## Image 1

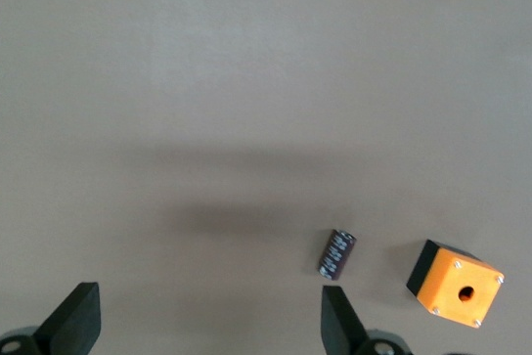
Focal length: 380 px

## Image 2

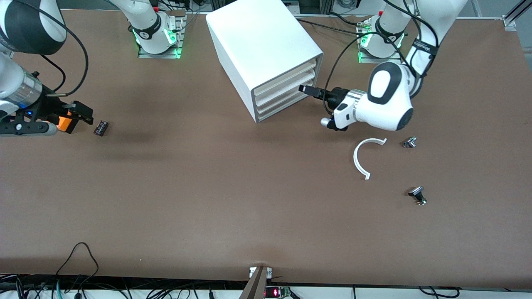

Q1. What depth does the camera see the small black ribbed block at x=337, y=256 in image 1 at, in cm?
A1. Looking through the camera, the small black ribbed block at x=337, y=256 in image 1 is about 49.0 cm away.

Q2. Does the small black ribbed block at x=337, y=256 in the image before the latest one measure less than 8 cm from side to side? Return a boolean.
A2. true

